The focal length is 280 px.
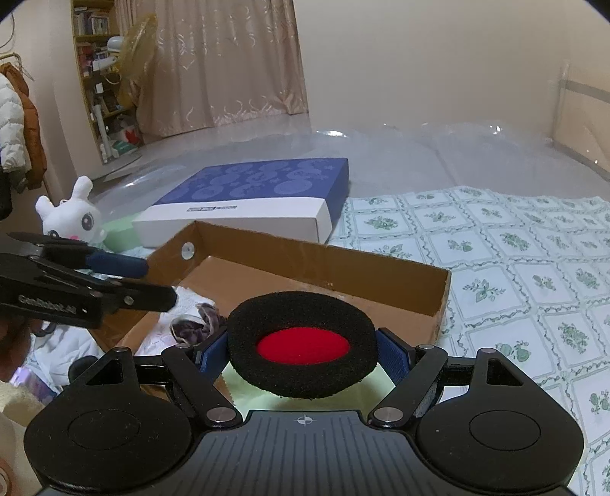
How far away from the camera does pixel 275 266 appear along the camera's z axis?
1.142 ft

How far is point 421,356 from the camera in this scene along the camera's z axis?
93mm

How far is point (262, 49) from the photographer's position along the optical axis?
1462 mm

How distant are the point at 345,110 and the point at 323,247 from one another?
970mm

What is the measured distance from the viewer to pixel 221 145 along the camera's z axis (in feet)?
3.493

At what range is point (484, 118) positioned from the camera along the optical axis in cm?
95.2

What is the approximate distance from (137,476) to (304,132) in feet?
3.639

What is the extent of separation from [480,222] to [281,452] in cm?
45.2

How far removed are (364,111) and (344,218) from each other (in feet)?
2.661

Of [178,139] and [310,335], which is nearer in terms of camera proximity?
[310,335]

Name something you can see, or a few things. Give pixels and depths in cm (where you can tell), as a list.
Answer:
- white plush rabbit (72, 217): 36.5 cm
- cardboard box (438, 301)

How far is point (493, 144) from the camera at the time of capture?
0.759m

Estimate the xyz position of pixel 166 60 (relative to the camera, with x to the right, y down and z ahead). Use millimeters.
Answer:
(-1005, -1466, 1489)

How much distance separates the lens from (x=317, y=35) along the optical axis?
0.851m

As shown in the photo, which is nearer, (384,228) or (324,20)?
(384,228)

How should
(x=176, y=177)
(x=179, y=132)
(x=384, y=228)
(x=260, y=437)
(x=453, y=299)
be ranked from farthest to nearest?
(x=179, y=132) > (x=176, y=177) > (x=384, y=228) > (x=453, y=299) > (x=260, y=437)

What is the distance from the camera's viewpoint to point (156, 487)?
33mm

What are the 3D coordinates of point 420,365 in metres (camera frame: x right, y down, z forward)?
(0.036, 0.031, 0.079)
